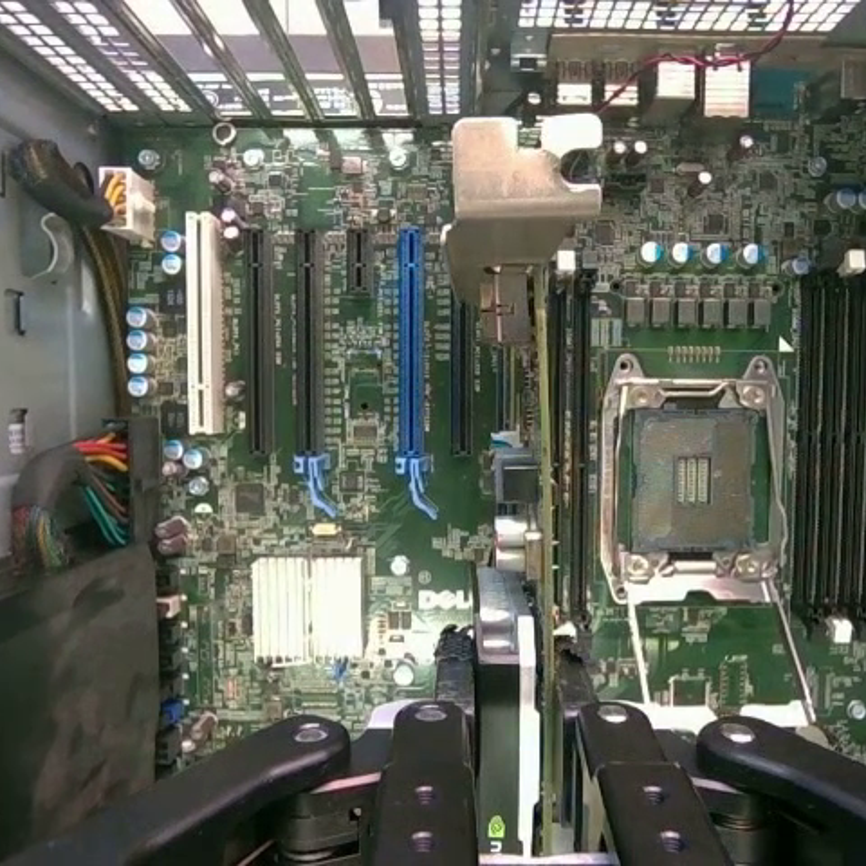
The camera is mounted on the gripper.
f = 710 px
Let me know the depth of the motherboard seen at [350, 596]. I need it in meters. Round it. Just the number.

0.29

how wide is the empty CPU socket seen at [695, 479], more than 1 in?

Yep.

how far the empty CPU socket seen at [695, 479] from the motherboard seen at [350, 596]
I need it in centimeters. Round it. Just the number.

15

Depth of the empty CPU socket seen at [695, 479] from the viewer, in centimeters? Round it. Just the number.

29

